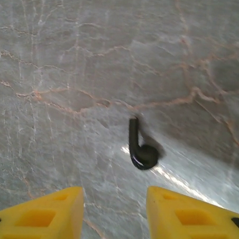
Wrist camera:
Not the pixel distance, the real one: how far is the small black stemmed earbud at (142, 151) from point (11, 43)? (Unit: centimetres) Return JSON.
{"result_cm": 14.5}
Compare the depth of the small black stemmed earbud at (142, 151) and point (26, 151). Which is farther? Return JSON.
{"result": "point (26, 151)"}
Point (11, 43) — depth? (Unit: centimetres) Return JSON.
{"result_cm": 17.4}
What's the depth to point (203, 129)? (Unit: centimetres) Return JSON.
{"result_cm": 11.3}
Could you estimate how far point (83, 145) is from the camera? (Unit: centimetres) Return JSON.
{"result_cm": 15.7}
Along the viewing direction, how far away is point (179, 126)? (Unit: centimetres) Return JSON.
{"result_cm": 11.9}
